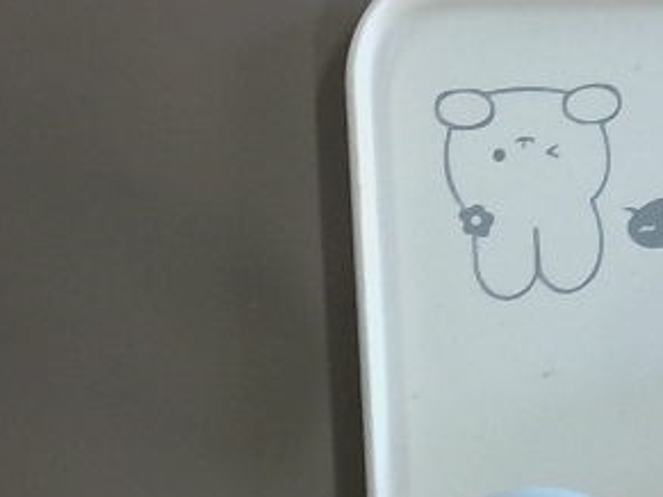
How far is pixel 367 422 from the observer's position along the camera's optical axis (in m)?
0.30

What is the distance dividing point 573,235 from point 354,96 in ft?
0.27

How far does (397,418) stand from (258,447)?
41 mm

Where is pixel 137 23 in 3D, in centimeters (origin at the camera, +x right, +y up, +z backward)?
(-5.4, 6.3, -29.7)

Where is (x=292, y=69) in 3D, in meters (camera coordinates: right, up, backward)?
(-0.011, 0.052, -0.306)

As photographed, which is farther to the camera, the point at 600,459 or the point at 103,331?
the point at 600,459

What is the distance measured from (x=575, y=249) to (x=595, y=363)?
0.04 m

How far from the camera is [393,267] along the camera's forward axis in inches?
12.21

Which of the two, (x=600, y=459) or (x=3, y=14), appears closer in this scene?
(x=3, y=14)

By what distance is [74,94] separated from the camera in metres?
0.29

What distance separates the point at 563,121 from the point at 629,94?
0.079 feet

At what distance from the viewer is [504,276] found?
318 millimetres

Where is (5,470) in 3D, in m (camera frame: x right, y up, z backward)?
(-0.088, -0.060, -0.287)

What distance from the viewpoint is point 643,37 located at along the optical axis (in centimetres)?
33.0

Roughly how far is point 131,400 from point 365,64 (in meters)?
0.12

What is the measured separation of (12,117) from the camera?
28.9 cm

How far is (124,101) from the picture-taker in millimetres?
295

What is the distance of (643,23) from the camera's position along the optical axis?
0.33m

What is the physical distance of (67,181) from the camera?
0.957 ft
